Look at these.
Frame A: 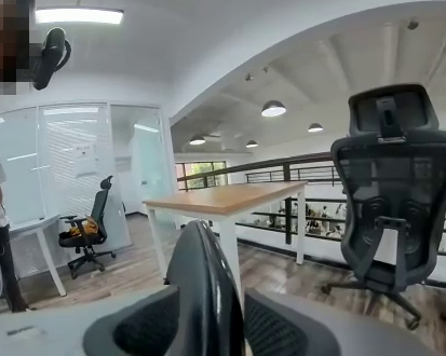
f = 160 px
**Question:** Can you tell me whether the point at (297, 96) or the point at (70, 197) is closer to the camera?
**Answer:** point at (70, 197)

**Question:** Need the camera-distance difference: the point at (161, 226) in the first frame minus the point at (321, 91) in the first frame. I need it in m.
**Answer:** -1.62

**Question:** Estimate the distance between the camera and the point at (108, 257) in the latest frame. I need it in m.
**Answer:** 1.81

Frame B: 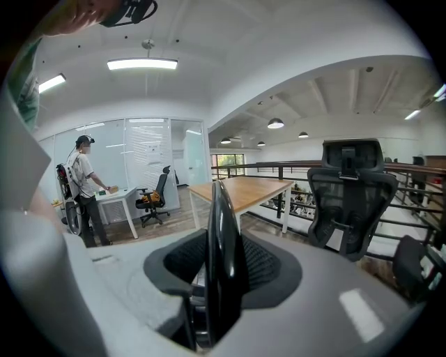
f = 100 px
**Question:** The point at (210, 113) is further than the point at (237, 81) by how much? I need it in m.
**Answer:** 1.08

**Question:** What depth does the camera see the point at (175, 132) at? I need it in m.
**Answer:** 3.36

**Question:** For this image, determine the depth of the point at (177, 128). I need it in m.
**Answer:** 3.04

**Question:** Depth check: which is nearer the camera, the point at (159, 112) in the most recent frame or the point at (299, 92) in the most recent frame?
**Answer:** point at (159, 112) in the most recent frame

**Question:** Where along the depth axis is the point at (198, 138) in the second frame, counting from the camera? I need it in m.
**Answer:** 3.10

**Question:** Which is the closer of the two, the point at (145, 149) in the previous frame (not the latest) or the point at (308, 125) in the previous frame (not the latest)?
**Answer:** point at (145, 149) in the previous frame (not the latest)

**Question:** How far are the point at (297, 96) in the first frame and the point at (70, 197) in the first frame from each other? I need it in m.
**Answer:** 6.85

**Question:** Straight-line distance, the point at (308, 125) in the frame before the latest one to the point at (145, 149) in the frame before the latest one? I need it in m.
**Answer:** 5.97

